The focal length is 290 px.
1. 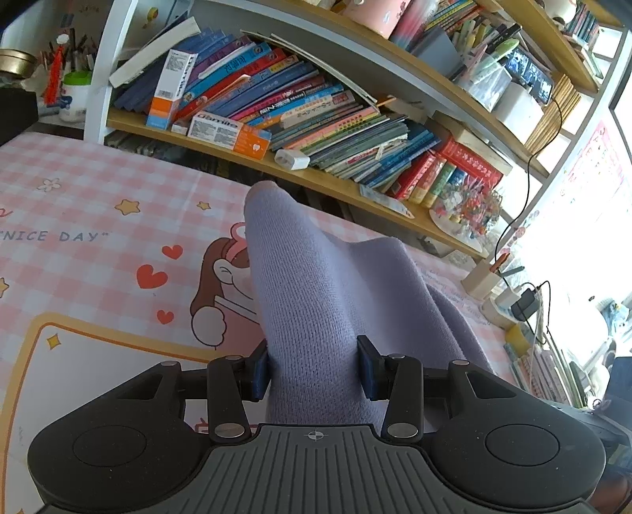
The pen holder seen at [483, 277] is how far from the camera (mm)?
551 millimeters
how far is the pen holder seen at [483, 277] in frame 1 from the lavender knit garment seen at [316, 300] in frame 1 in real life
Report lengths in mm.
545 millimeters
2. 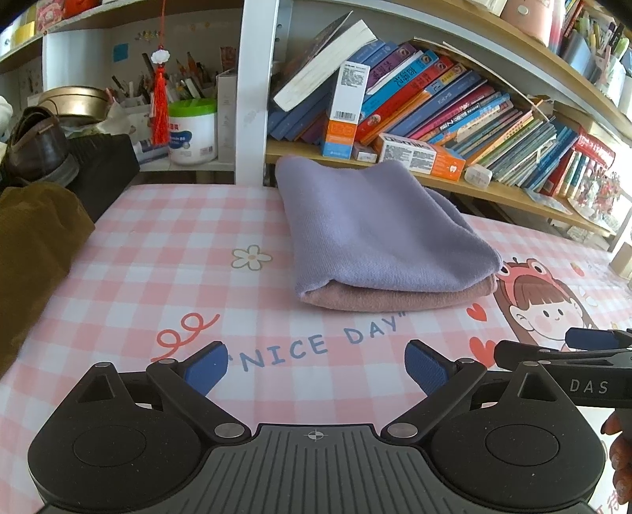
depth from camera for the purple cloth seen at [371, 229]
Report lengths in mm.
260 millimeters
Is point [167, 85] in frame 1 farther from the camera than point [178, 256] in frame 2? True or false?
true
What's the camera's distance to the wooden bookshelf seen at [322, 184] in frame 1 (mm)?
534 millimeters
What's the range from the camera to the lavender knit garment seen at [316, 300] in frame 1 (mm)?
133 millimeters
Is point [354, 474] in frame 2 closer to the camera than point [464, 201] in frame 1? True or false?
true
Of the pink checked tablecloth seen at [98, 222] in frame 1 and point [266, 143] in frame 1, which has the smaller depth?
the pink checked tablecloth seen at [98, 222] in frame 1
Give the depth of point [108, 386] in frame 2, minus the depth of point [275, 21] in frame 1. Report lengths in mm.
-404 millimeters
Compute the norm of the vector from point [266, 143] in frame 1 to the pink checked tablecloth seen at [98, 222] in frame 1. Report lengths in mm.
306 millimeters
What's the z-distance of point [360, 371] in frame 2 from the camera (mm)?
201 millimeters
